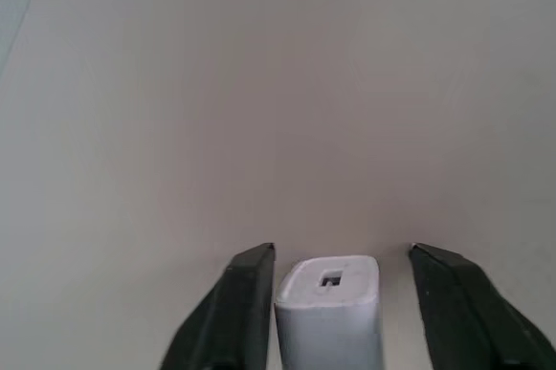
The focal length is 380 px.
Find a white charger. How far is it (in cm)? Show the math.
Position in the image: (328, 322)
Edges: (282, 362), (382, 353)
Size in the image = √((382 − 282)² + (362 − 353)²) = 100 px
True size ≈ 2.4 cm
Distance from the camera = focal length × true size / size in the image = 380 × 2.4 / 100 = 9.1 cm
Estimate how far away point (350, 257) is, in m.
0.112
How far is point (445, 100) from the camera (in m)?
0.104
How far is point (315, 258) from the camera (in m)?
0.107
